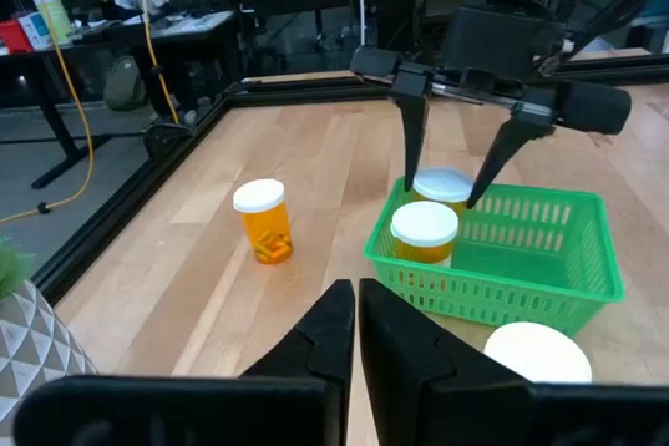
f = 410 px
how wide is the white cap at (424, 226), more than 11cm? No
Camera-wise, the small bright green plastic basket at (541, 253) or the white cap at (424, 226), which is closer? The white cap
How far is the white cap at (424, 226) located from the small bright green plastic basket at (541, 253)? Approximately 12.7cm
